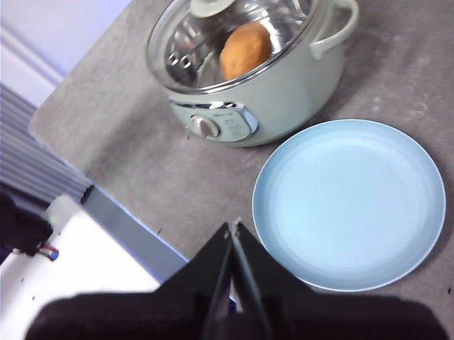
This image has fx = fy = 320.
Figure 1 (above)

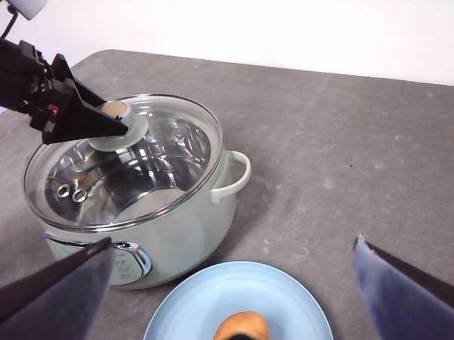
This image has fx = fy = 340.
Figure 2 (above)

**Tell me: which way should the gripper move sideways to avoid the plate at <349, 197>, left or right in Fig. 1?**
left

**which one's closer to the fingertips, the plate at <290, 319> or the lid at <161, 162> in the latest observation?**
the plate

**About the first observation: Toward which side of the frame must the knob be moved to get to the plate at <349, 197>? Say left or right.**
right

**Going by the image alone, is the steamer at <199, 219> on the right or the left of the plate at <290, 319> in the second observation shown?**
left

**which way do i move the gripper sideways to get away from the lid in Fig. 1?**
right

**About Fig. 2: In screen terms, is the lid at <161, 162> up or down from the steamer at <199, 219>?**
up

